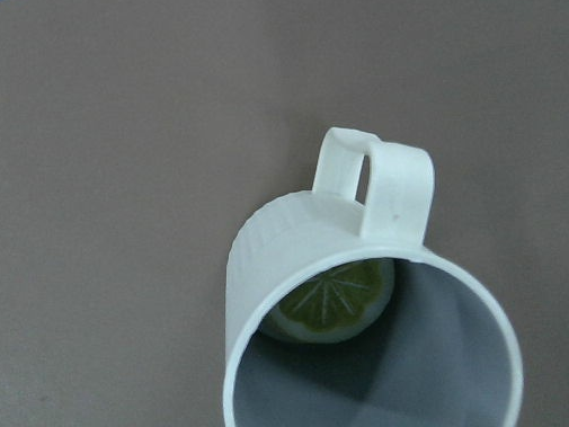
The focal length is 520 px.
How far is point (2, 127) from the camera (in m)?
0.227
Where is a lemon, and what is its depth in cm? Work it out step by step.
Location: (337, 303)
Opposite edges: (268, 334), (393, 280)
Span in the image = √((393 - 268)² + (334 - 280)²) = 136 px
Real span ≈ 5.7 cm
Distance from the camera = focal length · real span / span in the image = 520 · 5.7 / 136 = 21.8 cm
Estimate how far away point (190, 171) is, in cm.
23.1
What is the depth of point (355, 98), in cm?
22.8
